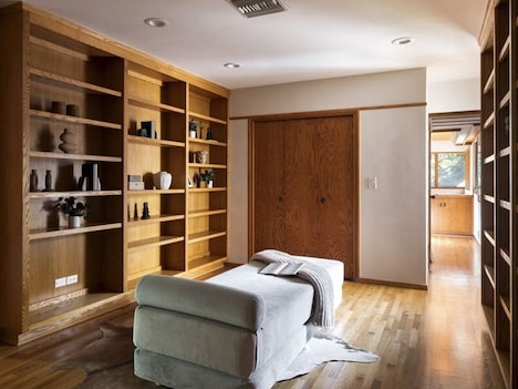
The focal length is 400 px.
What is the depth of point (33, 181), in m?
3.174
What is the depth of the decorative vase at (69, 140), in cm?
333.0
